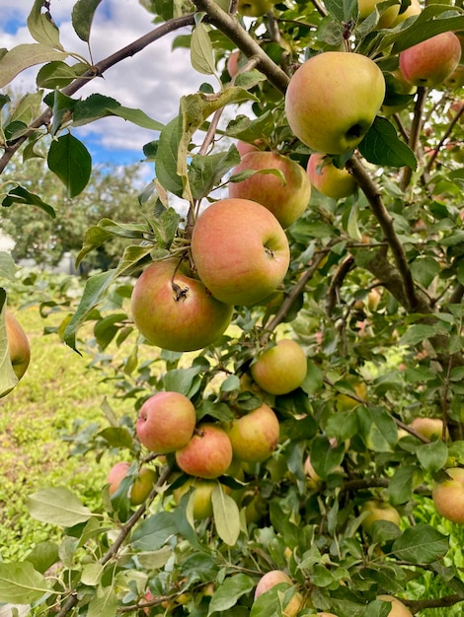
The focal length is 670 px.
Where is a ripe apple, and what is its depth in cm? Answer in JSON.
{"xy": [240, 250], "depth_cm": 49.3}
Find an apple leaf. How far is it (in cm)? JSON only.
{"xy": [57, 507], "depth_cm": 70.4}
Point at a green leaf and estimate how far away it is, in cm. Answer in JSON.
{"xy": [88, 304], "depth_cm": 46.3}
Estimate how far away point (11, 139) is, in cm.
52.0
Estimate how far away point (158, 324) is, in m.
0.509
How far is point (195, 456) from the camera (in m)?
0.711
